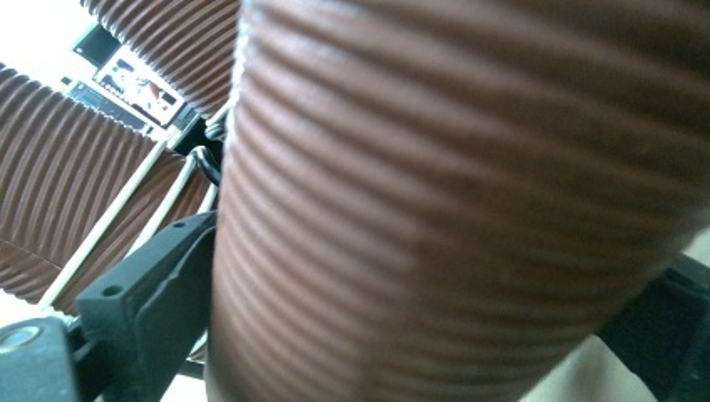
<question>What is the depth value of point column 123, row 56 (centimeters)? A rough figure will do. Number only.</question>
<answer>168</answer>
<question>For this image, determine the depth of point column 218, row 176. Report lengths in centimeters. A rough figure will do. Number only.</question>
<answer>16</answer>
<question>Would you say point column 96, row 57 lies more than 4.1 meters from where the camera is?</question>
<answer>No</answer>
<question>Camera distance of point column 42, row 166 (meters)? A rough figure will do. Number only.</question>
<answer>0.13</answer>
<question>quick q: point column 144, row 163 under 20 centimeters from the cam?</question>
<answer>Yes</answer>
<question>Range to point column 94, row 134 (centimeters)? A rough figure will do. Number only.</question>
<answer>14</answer>
